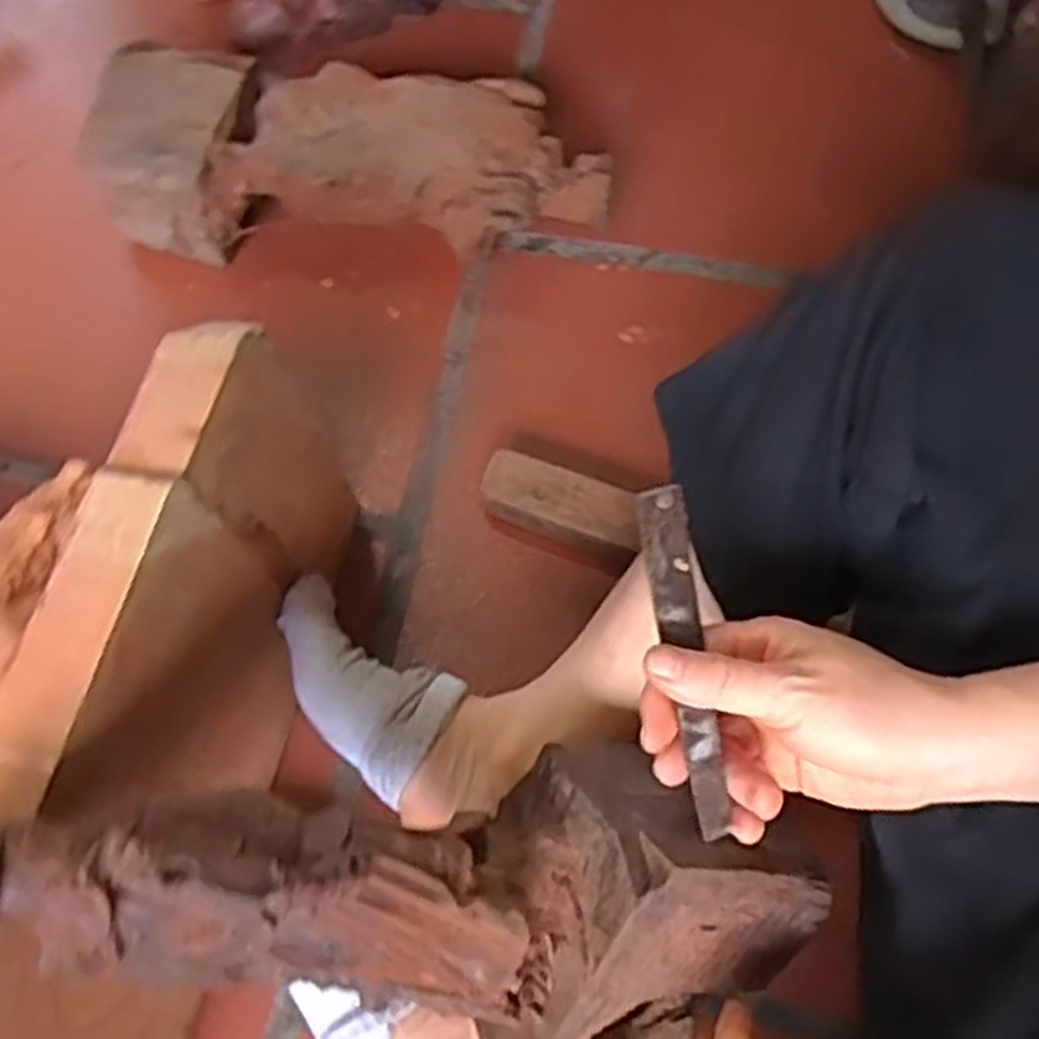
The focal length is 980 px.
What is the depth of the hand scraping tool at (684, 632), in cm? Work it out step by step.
Opposite edges: (657, 488), (711, 841)
Actual size across the line of sight ≈ 14.7 cm
Size in pixels = √((711 − 657)² + (841 − 488)²) = 357 px
Distance = focal length × actual size / size in pixels = 980 × 14.7 / 357 = 40.4 cm
